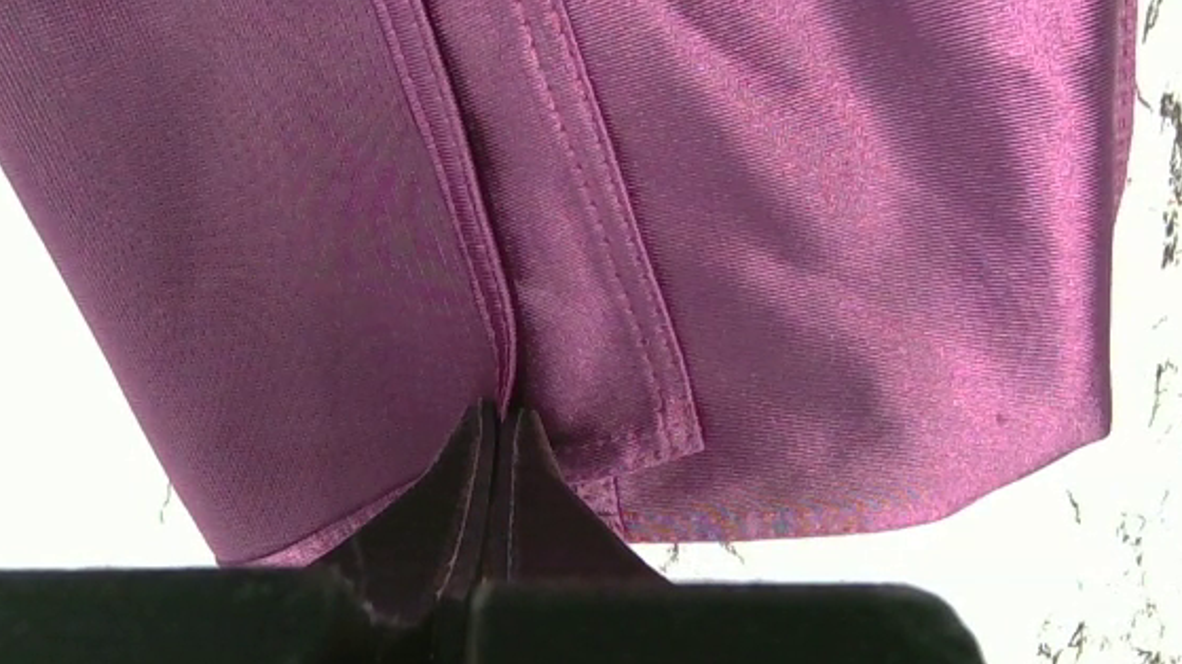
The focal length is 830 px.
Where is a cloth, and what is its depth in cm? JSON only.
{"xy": [692, 132], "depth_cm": 12.4}
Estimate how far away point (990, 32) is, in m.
0.113
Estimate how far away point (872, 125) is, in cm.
12.1
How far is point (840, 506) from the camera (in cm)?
14.4
